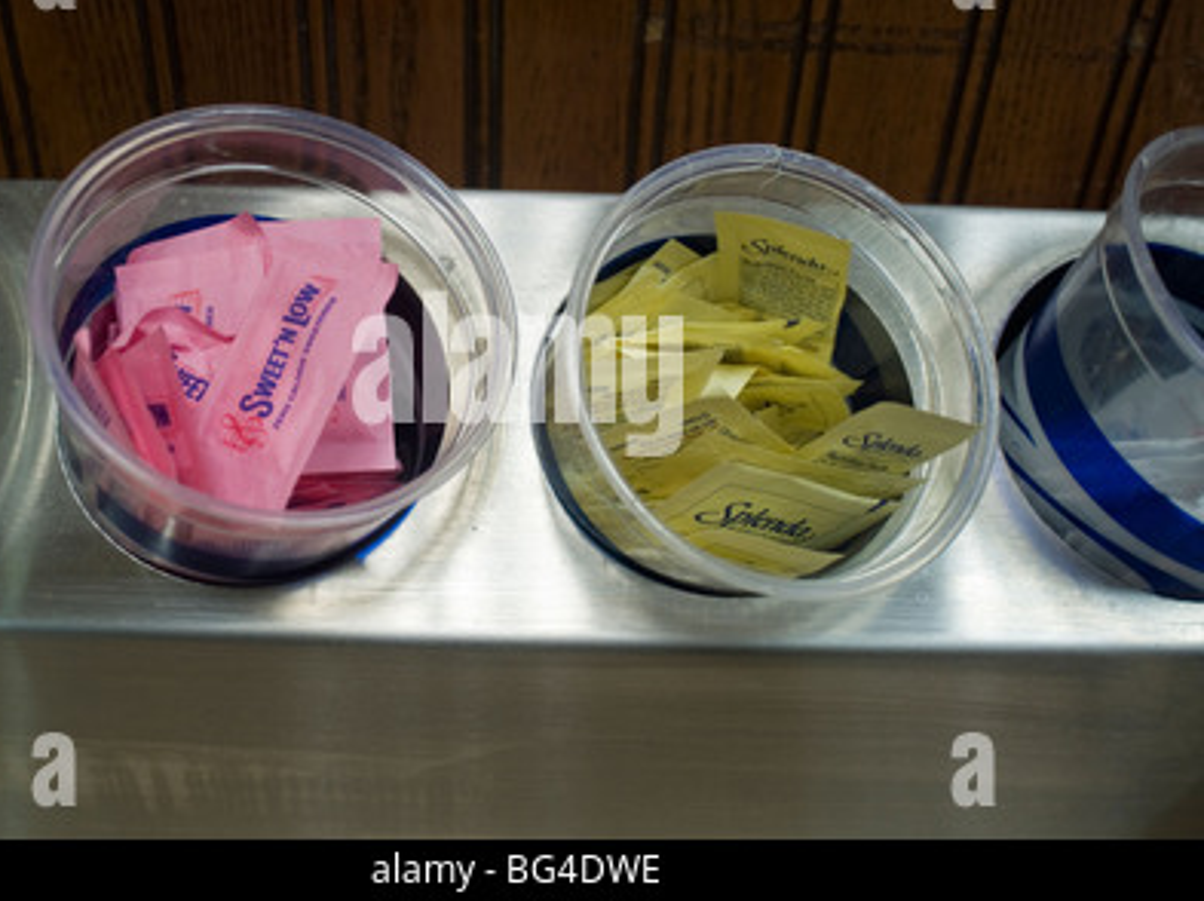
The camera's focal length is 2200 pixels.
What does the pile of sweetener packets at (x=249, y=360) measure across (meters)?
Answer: 0.072 m
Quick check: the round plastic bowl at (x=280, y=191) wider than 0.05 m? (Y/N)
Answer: Y
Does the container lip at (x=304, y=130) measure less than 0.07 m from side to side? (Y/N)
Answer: N
